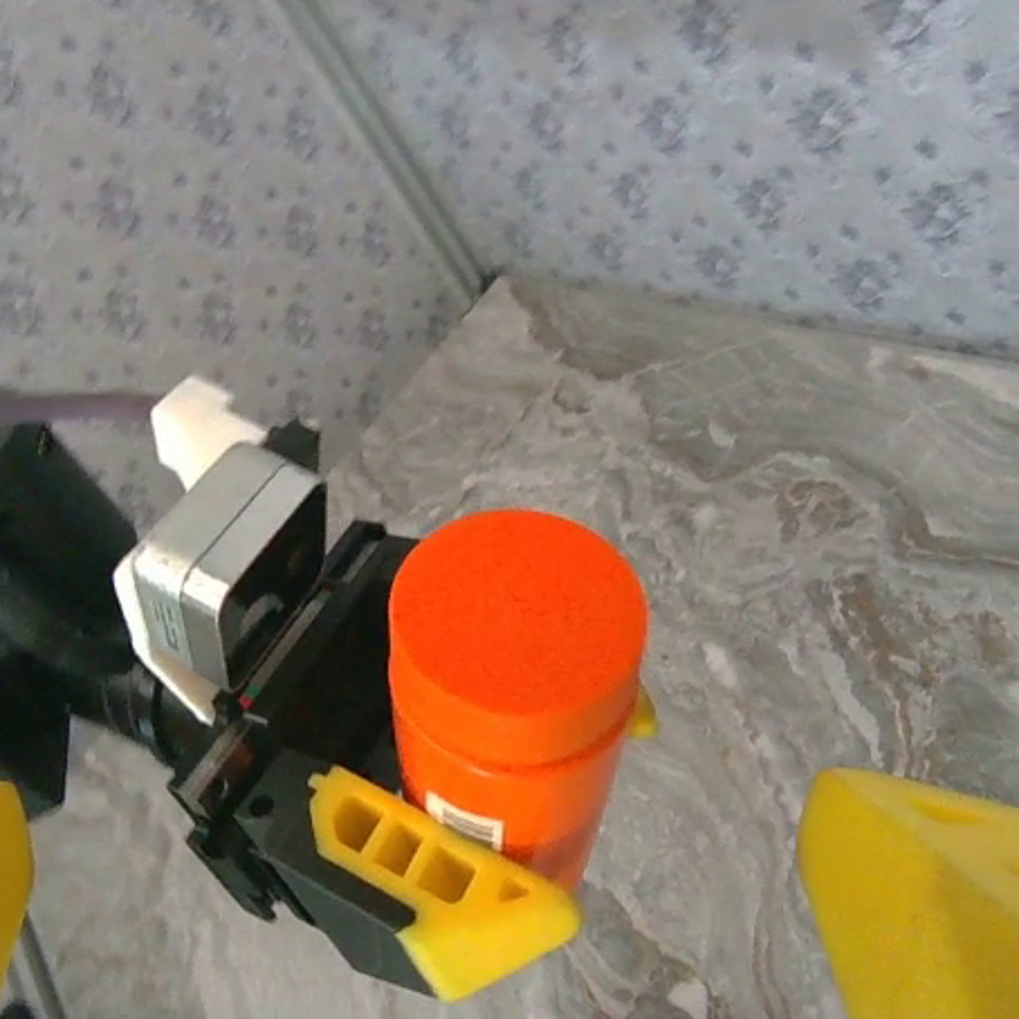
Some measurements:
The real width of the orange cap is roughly 0.05m.
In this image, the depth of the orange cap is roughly 0.16m.
